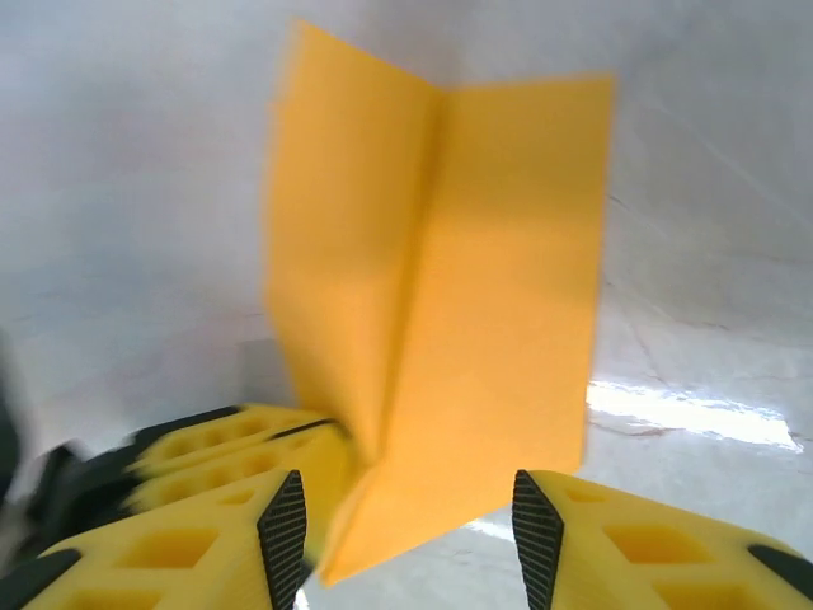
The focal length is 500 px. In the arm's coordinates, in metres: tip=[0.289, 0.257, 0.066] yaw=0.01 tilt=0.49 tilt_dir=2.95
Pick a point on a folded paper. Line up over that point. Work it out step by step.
Folded paper: at (446, 291)
Going straight down, the gripper lands at: (501, 365)
Offset right in the image ≈ -0.017 m
Offset up in the image ≈ 0.019 m
Image right, in the arm's axes = (cos(yaw), sin(yaw)) = (cos(0.01), sin(0.01)) = (1.000, 0.010)
Image up, in the arm's axes = (-sin(yaw), cos(yaw)) = (-0.010, 1.000)
Move = offset right × image right + offset up × image up = -0.017 × (1.000, 0.010) + 0.019 × (-0.010, 1.000) = (-0.017, 0.019) m
Goal = tip + move = (0.289, 0.257) + (-0.017, 0.019) = (0.272, 0.276) m
Distance to move = √((-0.017)² + 0.019²) = 0.025 m
Lined up already (within 0.02 m)? 0.025 ≥ 0.02, so no
